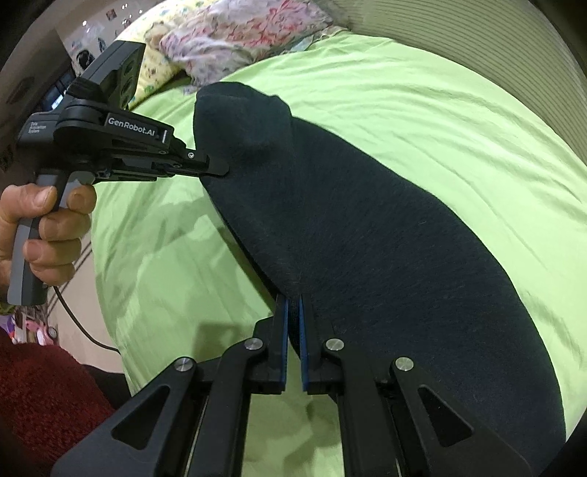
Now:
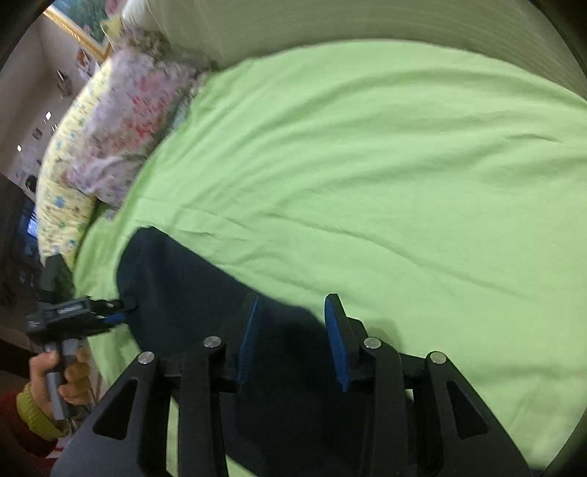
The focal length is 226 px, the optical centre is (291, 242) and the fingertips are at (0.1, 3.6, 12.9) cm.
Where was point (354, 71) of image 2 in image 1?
[475, 90]
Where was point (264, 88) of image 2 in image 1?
[401, 63]
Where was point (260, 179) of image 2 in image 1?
[393, 114]
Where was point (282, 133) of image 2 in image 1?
[414, 97]
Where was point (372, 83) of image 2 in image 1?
[484, 104]
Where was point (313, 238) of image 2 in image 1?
[432, 165]
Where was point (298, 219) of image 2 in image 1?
[423, 150]
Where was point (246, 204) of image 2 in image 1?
[377, 122]
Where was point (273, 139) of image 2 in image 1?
[405, 97]
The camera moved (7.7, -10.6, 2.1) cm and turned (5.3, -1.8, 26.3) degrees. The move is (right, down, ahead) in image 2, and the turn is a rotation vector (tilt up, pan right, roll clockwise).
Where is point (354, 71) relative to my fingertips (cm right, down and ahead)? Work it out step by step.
In image 1: (475, 90)
Lens distortion: too large to triangulate
Depth by eye ~ 16.0 cm
Right of the camera ~ 5.9 cm
Down from the camera ~ -16.0 cm
Offset = (right, down, depth) - fingertips = (5.9, -16.0, 16.0) - (0.1, 3.6, 12.9) = (5.8, -19.6, 3.1) cm
Would closing now pinch that exact spot? no
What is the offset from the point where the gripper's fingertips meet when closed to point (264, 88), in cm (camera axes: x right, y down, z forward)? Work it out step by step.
In image 1: (401, 63)
Lens distortion: too large to triangulate
Depth by eye ~ 23.9 cm
Right of the camera ~ -3.5 cm
Down from the camera ~ -19.8 cm
Offset = (right, down, depth) - fingertips = (-3.5, -19.8, 23.9) - (0.1, 3.6, 12.9) = (-3.6, -23.4, 11.0) cm
Would closing now pinch that exact spot? no
